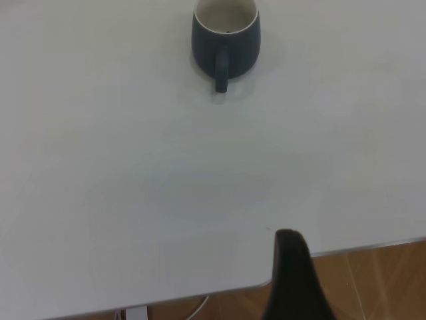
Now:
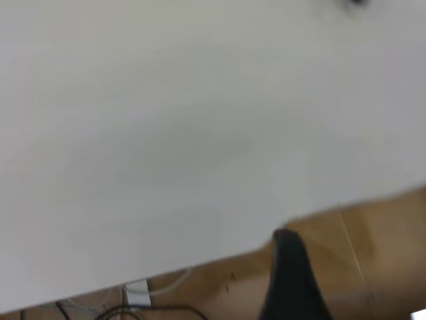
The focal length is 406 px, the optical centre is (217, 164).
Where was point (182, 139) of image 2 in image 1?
[198, 172]
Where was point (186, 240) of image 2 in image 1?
[193, 269]
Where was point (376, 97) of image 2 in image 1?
[387, 147]
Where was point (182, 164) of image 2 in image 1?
[195, 195]
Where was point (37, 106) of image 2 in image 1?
[66, 131]
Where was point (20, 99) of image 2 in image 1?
[51, 123]
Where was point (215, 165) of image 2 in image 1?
[227, 199]
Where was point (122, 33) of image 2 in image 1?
[152, 71]
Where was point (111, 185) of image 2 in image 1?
[126, 209]
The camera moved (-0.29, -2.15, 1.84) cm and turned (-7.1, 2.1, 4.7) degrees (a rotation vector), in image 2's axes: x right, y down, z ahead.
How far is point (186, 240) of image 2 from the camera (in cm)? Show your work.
In image 1: (193, 269)
Lens distortion: small
Corrected for the turn = (193, 269) rotated by (7.1, -2.1, -4.7) degrees = (185, 219)
Disparity in y = 219 - 240 = -21 px
Pixels from centre = 219 - 164 = 55 px
Depth = (focal length · move down - pixels from centre · move ahead) / disparity = (406 · (-2.15) - 55 · 1.84) / (-21) = (-872.9 - 101.2) / (-21) = -974.1 / (-21) = 46.4 cm
